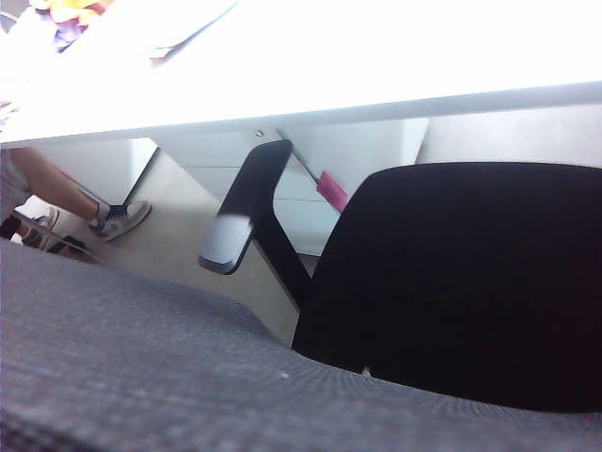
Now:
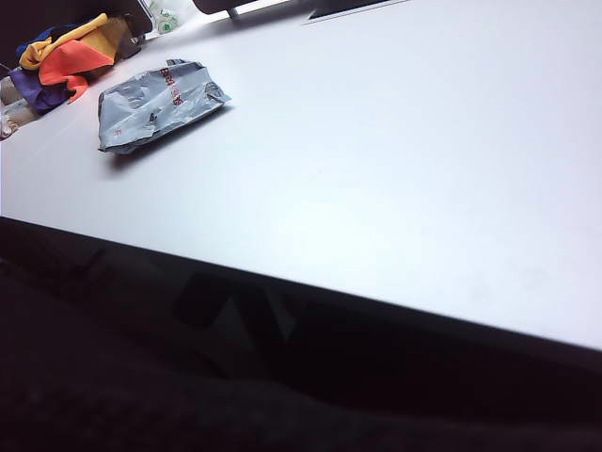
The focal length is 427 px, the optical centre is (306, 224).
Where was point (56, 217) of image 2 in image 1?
[110, 121]
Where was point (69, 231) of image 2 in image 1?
[126, 128]
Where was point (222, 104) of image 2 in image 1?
out of view
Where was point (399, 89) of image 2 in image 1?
out of view
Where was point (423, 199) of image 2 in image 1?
[440, 22]
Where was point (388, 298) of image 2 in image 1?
[418, 97]
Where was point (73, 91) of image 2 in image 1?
[86, 25]
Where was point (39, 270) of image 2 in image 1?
[82, 213]
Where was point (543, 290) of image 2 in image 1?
[544, 58]
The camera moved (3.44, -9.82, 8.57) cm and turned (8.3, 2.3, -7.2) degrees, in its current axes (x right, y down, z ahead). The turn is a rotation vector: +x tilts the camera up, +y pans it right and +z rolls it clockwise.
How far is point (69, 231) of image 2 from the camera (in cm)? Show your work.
In image 1: (126, 128)
Lens distortion: small
With the camera's turn undone = (126, 128) rotated by (-8.3, -2.3, 7.2) degrees = (120, 168)
Shift in y = 168 - 231 = -63 px
Pixels from centre = 168 - 224 = -56 px
Depth = (focal length * move down - pixels from centre * move ahead) / shift = (427 * (-9.82) - (-56) * 8.57) / (-63) = (-4193.14 - (-479.92)) / (-63) = -3713.22 / (-63) = 58.9 cm
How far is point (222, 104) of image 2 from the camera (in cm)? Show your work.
In image 1: out of view, so can't triangulate
Depth by eye: about 68.2 cm
